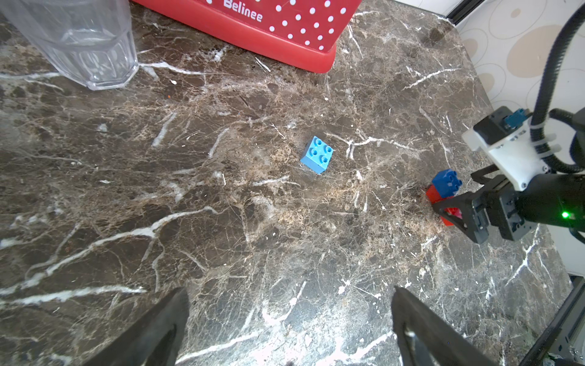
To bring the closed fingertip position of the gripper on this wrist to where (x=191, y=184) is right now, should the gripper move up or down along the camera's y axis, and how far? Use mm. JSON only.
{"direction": "up", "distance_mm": 49}

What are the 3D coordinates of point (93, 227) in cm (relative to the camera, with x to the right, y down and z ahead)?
(-16.8, 3.5, 17.4)

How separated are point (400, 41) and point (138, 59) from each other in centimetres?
49.3

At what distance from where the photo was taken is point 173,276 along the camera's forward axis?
0.612 feet

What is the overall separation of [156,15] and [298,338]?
381mm

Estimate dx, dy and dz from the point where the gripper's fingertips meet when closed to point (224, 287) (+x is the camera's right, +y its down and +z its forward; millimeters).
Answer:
(-65, 45, 105)

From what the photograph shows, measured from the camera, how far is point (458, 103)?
1.569 ft

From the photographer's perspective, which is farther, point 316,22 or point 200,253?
point 316,22

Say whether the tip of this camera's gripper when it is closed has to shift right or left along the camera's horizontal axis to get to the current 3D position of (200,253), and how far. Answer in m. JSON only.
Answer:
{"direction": "left", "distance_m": 0.088}

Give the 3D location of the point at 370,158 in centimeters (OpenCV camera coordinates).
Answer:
(12.6, -3.7, 32.2)

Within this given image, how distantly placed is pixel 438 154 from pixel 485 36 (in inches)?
18.71

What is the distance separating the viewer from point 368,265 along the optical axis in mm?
270

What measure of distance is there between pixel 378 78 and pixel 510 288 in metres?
0.440

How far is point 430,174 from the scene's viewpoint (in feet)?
1.213

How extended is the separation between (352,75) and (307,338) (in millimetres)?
369

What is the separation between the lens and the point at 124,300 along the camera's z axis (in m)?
0.170

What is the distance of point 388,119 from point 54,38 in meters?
0.408

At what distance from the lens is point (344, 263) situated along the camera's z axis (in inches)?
10.16

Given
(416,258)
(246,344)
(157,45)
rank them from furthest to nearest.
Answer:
(416,258) > (157,45) > (246,344)

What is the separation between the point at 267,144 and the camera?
25.8cm

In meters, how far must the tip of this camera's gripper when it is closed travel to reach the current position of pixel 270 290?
0.134

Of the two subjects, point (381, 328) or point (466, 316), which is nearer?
point (381, 328)

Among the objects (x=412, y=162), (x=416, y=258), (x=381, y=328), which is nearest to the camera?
(x=381, y=328)

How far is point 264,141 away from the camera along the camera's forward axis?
257 millimetres

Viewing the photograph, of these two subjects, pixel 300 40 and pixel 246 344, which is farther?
pixel 300 40

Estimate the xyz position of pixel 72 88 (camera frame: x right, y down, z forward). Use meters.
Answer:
(-0.206, -0.084, 0.193)

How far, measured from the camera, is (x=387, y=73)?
396mm
